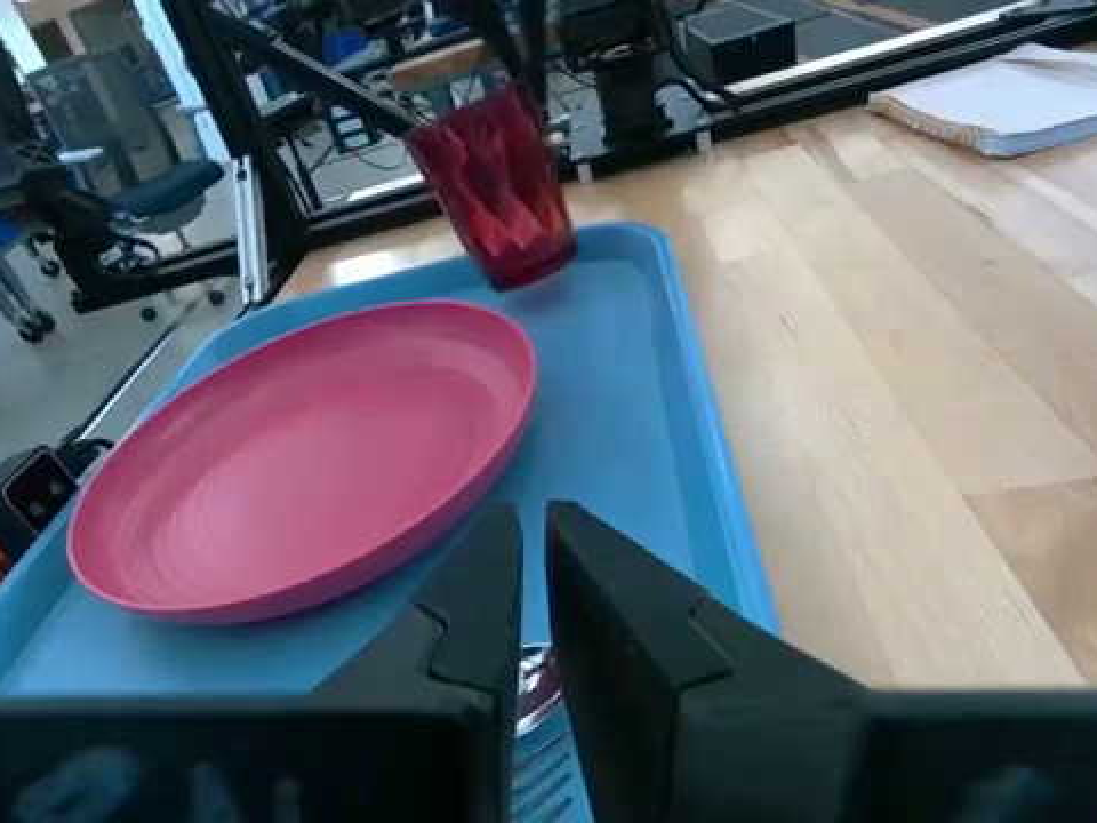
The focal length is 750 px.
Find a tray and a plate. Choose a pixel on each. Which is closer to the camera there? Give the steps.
Tray: at (622, 449), depth ≈ 35.1 cm
Plate: at (318, 458), depth ≈ 41.5 cm
Comparison: 35.1 < 41.5
Closer to the camera: tray
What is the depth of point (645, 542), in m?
0.298
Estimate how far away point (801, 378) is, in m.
0.359
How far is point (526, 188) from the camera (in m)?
0.455
